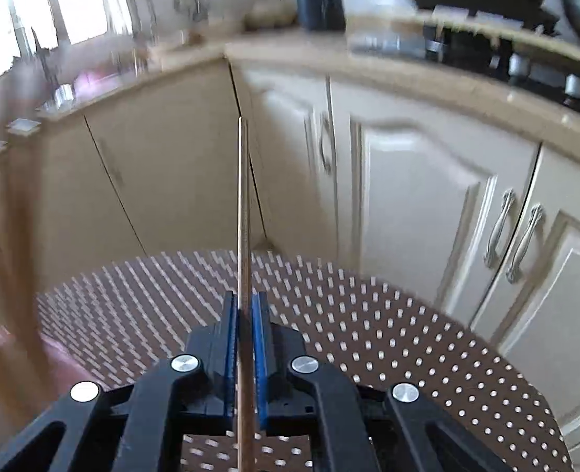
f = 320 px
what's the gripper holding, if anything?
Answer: it looks like it's holding a thin wooden stick upright between its jaws.
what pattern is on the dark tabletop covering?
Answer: white polka dots
What distance is the spot at pixel (183, 108) from the camera at? [millimeters] A rough figure will do.
Answer: approximately 824 millimetres
Camera-to-spot at pixel (373, 239) range? [millimeters] A rough figure will do.
Answer: approximately 724 millimetres
the table located at (427, 359) further from lens than the spot at pixel (473, 81)
Return a boolean.
Answer: false
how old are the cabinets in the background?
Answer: can't tell from the photo
Ranking the spot at pixel (165, 305) and the spot at pixel (484, 422) by distance from the camera, which comes out farther?
Answer: the spot at pixel (165, 305)
